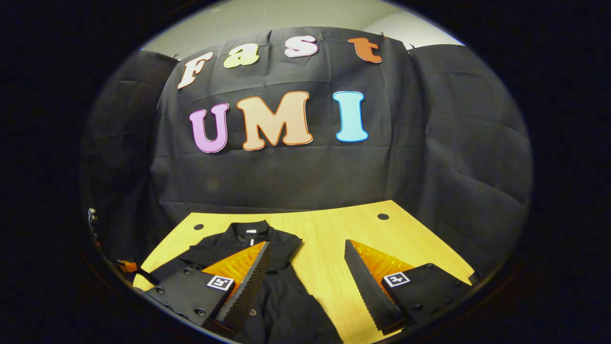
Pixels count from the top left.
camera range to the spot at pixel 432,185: 27.9 in
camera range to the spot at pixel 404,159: 28.1 in
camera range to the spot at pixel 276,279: 12.6 in
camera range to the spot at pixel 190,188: 31.7 in
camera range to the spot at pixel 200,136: 28.5 in
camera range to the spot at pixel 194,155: 29.7 in
